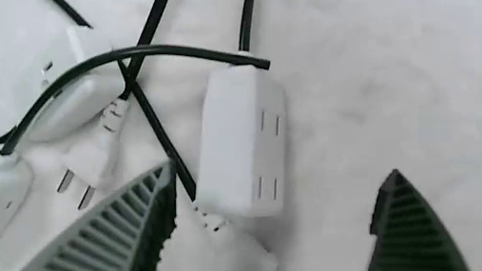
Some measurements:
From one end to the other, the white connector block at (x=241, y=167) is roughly 0.05 m.
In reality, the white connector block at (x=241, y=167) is 0.03 m wide.
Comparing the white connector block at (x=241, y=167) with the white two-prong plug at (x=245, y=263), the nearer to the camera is the white connector block.
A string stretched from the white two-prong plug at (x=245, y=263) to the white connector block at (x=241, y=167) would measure 0.06 m.
